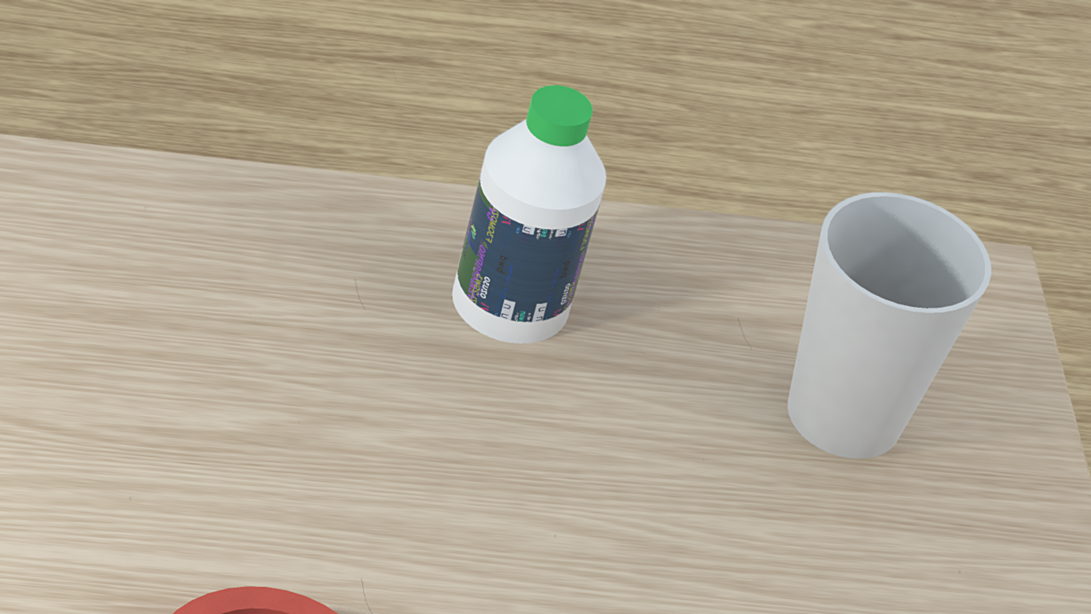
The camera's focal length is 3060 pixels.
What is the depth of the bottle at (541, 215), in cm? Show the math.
Physical size ≈ 5.9 cm
Edge pixels: (474, 198), (592, 229)
Apparent size = √((592 − 474)² + (229 − 198)²) = 122 px
Distance from the camera = focal length × physical size ÷ apparent size = 3060 × 5.9 ÷ 122 = 148.0 cm
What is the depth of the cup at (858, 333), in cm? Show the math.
Physical size ≈ 13.2 cm
Edge pixels: (800, 433), (934, 204)
Apparent size = √((934 − 800)² + (433 − 204)²) = 265 px
Distance from the camera = focal length × physical size ÷ apparent size = 3060 × 13.2 ÷ 265 = 152.4 cm
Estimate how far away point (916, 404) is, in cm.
150.1
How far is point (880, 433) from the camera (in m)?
1.504
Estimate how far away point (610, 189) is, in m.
3.077
